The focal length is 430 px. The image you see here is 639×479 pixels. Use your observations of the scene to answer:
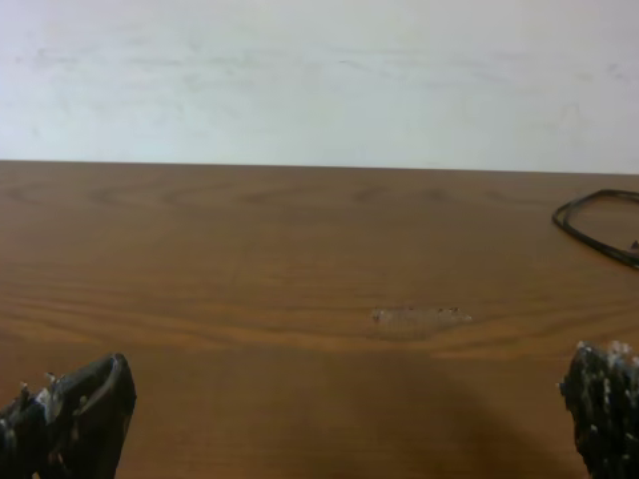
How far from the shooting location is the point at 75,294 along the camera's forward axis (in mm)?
390

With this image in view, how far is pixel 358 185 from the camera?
56.7 centimetres

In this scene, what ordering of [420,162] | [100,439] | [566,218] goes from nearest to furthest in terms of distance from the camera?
1. [100,439]
2. [566,218]
3. [420,162]

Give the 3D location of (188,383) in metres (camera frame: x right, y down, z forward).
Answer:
(-0.090, 0.100, 0.304)

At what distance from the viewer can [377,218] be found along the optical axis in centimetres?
49.1

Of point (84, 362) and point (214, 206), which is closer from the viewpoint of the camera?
point (84, 362)

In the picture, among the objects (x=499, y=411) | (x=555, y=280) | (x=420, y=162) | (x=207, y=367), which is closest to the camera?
(x=499, y=411)

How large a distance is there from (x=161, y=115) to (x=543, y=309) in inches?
20.65

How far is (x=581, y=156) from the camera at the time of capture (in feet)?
1.896

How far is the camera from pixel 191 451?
262 mm

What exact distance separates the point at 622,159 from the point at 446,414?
19.85 inches

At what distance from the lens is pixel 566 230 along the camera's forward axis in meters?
0.461

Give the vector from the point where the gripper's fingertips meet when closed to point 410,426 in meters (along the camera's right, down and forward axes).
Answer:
(0.053, 0.084, 0.175)

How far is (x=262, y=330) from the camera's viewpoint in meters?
0.346

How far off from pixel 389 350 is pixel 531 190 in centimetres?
34.9

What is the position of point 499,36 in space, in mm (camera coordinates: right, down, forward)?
(220, -247, 510)

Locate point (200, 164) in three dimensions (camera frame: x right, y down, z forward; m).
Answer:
(-0.171, -0.109, 0.632)

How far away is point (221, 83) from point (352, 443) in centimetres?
47.3

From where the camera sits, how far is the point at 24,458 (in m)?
0.066

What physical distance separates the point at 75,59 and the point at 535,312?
2.024 ft

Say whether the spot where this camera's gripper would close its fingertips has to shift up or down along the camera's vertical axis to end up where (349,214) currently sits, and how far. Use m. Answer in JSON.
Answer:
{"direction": "up", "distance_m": 0.063}

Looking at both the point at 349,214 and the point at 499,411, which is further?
the point at 349,214

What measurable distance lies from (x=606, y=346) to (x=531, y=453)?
0.407 feet

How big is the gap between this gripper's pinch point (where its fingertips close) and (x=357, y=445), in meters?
0.190

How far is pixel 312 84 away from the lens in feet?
1.836

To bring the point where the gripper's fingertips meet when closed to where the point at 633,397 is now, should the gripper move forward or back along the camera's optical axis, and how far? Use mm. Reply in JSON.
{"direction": "back", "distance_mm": 24}

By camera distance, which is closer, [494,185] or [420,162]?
[494,185]
